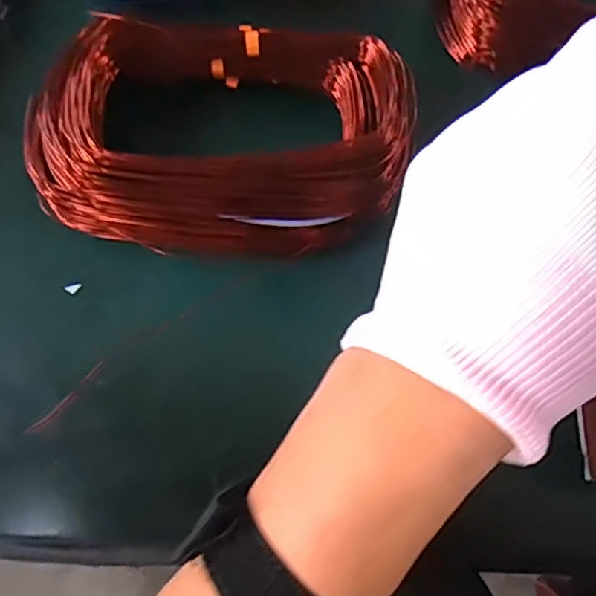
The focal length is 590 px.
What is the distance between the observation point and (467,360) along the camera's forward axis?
6.20 inches

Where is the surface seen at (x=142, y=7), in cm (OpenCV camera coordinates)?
(-9.2, -17.2, 35.0)

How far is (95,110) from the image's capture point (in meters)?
0.296

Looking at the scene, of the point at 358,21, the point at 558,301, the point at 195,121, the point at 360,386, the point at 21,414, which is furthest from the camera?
the point at 358,21

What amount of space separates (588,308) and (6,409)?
24.5 centimetres

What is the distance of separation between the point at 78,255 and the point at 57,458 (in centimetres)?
10.0

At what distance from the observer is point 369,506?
0.159 meters

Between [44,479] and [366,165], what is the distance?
20.6cm

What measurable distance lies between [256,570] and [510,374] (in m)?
0.089

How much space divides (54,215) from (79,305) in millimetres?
49

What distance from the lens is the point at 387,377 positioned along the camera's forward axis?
0.558 feet

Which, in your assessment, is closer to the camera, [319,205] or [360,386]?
[360,386]

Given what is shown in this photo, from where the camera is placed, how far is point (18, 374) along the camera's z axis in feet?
0.916

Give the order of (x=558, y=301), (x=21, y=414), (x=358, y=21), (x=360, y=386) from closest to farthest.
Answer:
(x=558, y=301) < (x=360, y=386) < (x=21, y=414) < (x=358, y=21)

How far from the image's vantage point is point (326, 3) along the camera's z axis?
42.6cm

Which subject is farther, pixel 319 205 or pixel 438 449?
pixel 319 205

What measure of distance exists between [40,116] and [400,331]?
0.218 meters

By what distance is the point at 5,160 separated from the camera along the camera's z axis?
0.313m

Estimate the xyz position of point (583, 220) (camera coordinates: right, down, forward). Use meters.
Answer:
(0.074, -0.020, 0.152)

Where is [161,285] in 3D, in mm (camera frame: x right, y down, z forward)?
(-68, -6, 297)

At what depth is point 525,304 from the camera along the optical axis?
156 millimetres

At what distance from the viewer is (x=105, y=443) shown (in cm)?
26.6

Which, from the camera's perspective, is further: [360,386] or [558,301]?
[360,386]
